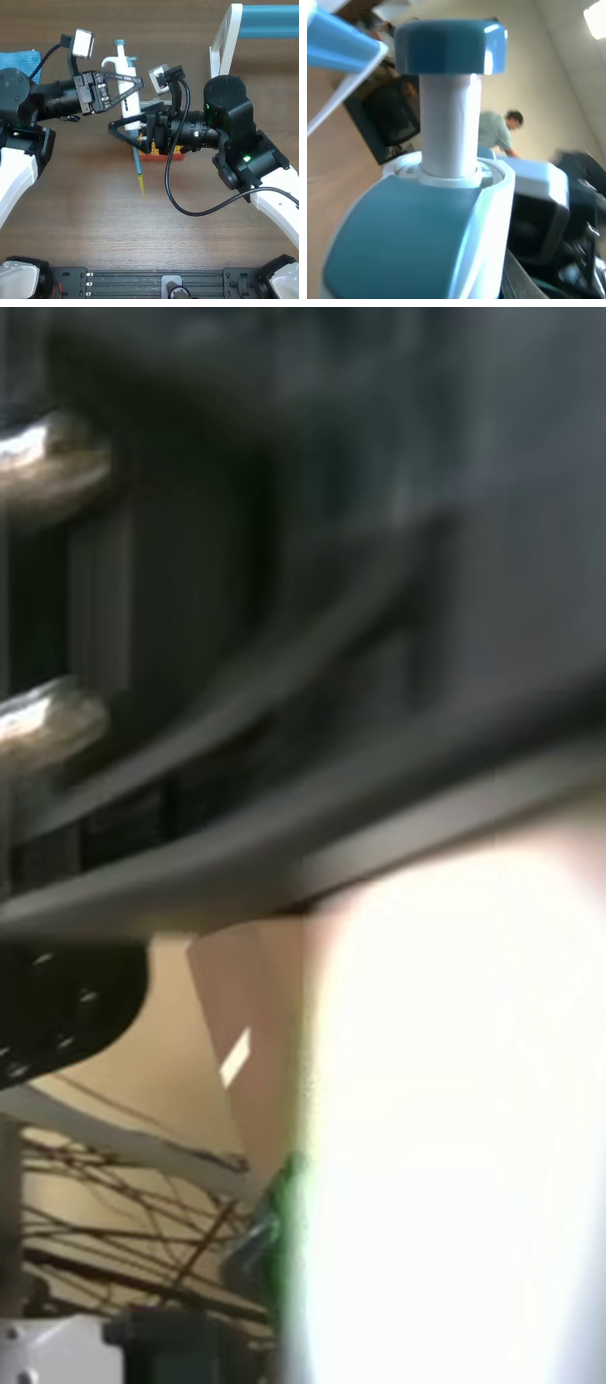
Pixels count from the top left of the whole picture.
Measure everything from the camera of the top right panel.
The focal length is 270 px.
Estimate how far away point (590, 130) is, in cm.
406.0
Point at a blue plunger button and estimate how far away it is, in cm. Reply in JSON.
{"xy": [451, 41], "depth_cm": 6.6}
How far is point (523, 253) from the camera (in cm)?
14.3
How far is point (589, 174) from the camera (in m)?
0.202
